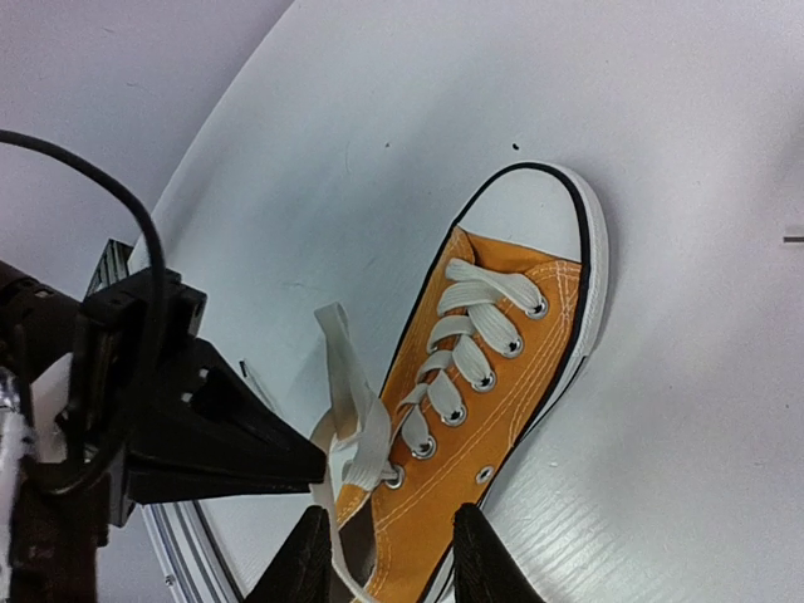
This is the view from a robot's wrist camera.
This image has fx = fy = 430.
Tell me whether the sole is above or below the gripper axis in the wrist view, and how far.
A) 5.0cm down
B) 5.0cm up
B)
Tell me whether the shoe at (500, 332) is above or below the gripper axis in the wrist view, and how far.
0.7cm up.
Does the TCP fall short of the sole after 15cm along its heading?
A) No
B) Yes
A)
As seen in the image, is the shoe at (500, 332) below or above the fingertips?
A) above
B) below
A)
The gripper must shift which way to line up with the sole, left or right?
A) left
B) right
B)
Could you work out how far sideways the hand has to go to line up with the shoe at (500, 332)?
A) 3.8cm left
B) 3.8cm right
B)
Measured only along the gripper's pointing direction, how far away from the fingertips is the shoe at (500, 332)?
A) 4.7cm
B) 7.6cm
B)
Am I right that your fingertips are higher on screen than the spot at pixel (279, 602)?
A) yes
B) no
A)
